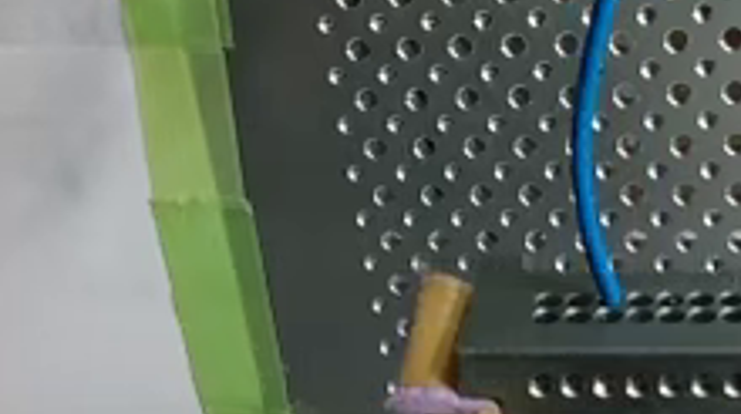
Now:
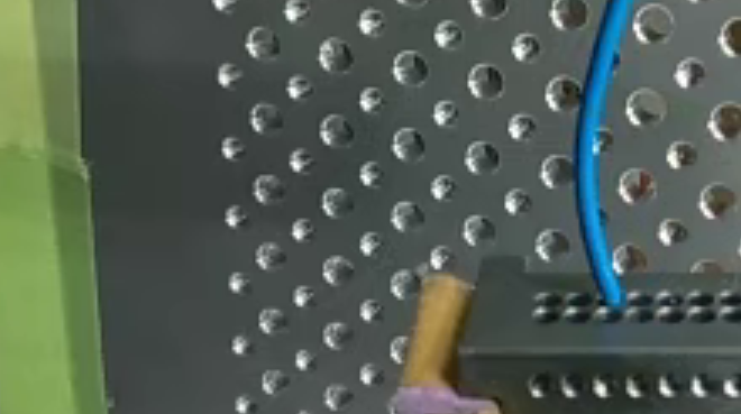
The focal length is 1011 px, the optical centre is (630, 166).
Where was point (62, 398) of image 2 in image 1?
[248, 374]
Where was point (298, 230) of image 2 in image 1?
[407, 218]
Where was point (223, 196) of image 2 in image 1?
[352, 205]
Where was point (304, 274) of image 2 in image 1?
[415, 247]
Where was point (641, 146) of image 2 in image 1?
[627, 119]
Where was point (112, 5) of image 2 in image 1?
[256, 92]
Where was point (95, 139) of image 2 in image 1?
[253, 185]
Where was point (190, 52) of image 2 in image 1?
[315, 114]
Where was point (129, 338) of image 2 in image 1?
[294, 319]
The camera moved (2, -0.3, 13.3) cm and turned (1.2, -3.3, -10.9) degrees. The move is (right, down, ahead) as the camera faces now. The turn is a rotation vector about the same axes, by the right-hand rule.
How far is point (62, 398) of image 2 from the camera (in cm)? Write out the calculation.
Same point in image 1: (248, 374)
Lens distortion: small
Corrected for the turn = (248, 374) rotated by (-1.2, 3.3, 10.9) degrees = (278, 322)
Disparity in x = 278 - 62 = 216 px
Pixels from centre = 278 - 630 = -352 px
Depth = (focal length · move right - pixels from centre · move ahead) / disparity = (1011 · 2 - (-352) · 13.3) / 216 = (2022 - (-4681.6)) / 216 = 6703.6 / 216 = 31.0 cm
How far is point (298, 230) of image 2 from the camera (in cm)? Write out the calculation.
Same point in image 1: (407, 218)
Lens distortion: small
Corrected for the turn = (407, 218) rotated by (-1.2, 3.3, 10.9) degrees = (459, 201)
Disparity in x = 459 - 298 = 161 px
Pixels from centre = 459 - 630 = -171 px
Depth = (focal length · move right - pixels from centre · move ahead) / disparity = (1011 · 2 - (-171) · 13.3) / 161 = (2022 - (-2274.3)) / 161 = 4296.3 / 161 = 26.7 cm
